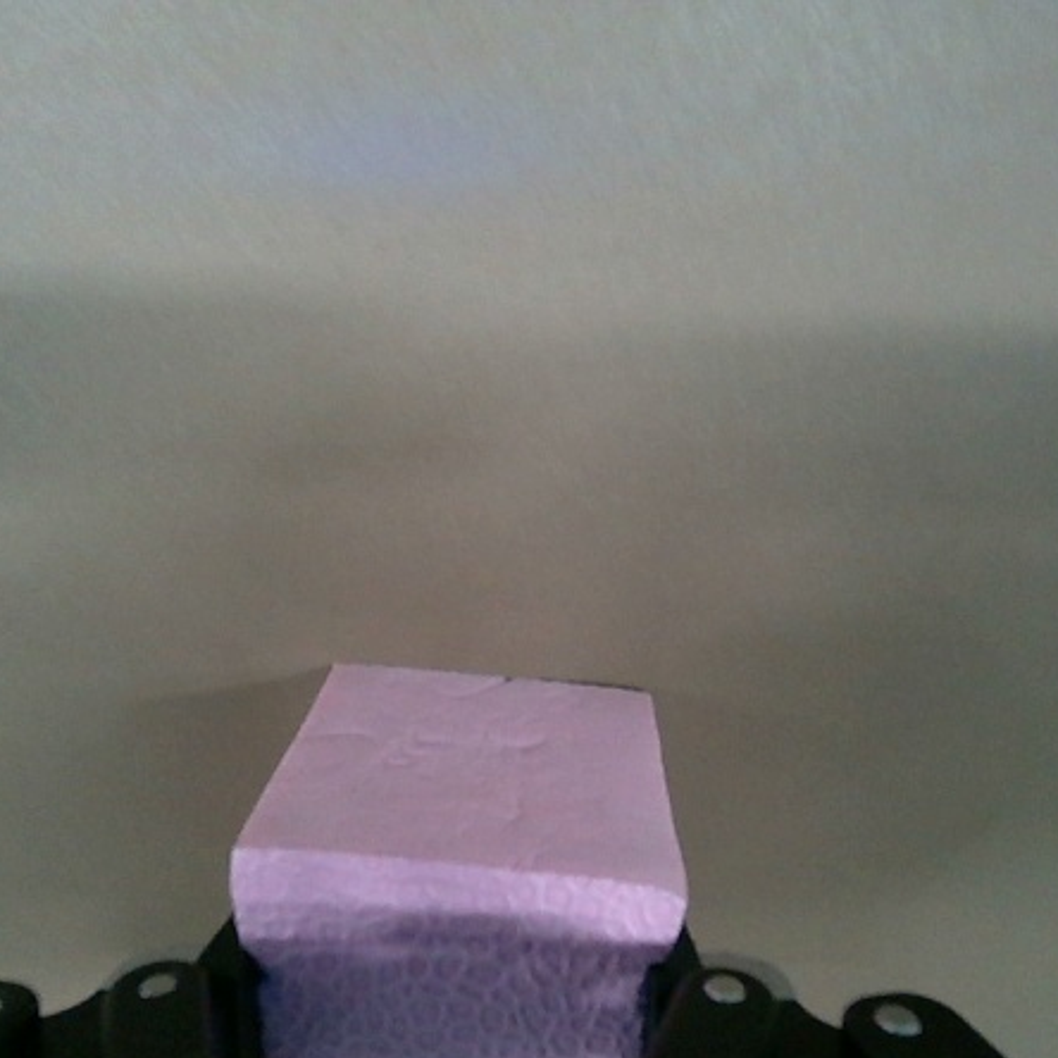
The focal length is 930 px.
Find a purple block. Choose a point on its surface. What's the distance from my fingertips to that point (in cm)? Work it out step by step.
Where the fingertips would meet: at (466, 931), depth ≈ 16.4 cm
Purple block: at (461, 880), depth ≈ 11.8 cm
Ahead = object depth - fingertip depth = 11.8 - 16.4 = -4.6 cm
Right of the fingertips ≈ 0.2 cm
Down from the fingertips ≈ -2.4 cm
Distance = √(ahead² + right² + down²) = √((-4.6)² + 0.2² + (-2.4)²) = 5.2 cm
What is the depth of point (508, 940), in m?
0.12
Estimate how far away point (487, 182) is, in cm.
13.8
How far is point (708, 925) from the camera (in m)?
0.20
